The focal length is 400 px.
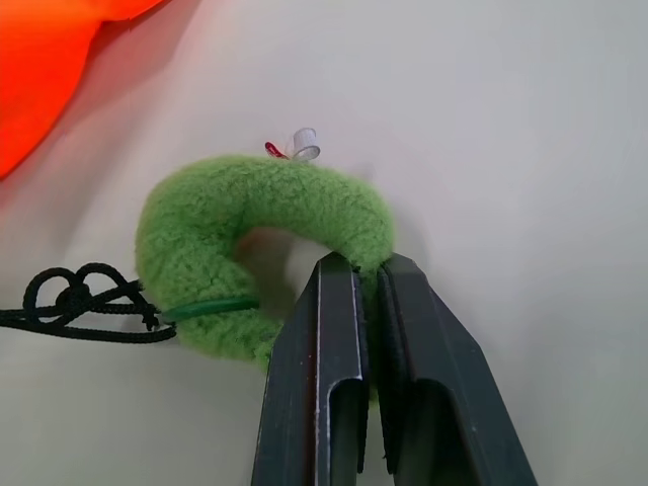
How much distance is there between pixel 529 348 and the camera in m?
0.093

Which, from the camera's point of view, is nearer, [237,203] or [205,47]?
[237,203]

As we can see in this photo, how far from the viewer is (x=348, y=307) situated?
0.071 meters

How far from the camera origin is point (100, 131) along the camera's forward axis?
0.484 feet

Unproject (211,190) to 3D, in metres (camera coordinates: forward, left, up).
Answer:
(0.090, 0.024, 0.012)

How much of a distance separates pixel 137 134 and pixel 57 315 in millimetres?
76

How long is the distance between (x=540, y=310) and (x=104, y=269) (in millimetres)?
110

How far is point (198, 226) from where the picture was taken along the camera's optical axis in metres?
0.090

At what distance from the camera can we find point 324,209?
0.089m

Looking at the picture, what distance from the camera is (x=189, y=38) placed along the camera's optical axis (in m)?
0.164

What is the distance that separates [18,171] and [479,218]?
15.5cm

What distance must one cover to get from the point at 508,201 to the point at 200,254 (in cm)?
8.2

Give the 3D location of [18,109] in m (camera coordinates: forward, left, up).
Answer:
(0.141, 0.107, 0.047)

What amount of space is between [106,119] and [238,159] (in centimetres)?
8.6

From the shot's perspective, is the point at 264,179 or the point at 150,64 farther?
the point at 150,64

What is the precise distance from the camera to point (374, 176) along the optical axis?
11.7 cm

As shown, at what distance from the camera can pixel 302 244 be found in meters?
0.112

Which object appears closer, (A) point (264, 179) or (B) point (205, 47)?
(A) point (264, 179)

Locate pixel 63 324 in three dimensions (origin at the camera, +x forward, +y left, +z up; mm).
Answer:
(97, 63, -20)

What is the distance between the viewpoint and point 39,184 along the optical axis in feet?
0.455
